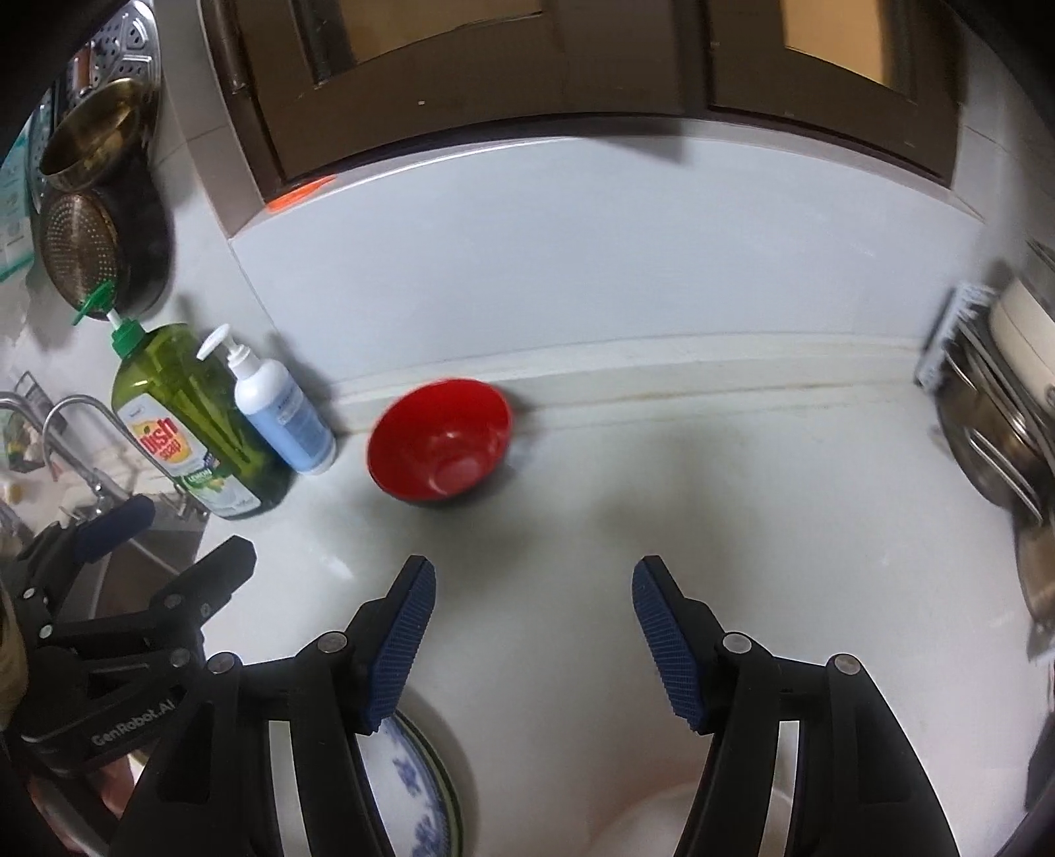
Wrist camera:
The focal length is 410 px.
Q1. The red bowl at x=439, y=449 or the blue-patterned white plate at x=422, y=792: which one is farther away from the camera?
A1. The red bowl is the more distant one.

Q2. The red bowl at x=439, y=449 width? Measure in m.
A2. 0.12 m wide.

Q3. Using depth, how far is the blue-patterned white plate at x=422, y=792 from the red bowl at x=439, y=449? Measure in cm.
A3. They're about 28 cm apart.

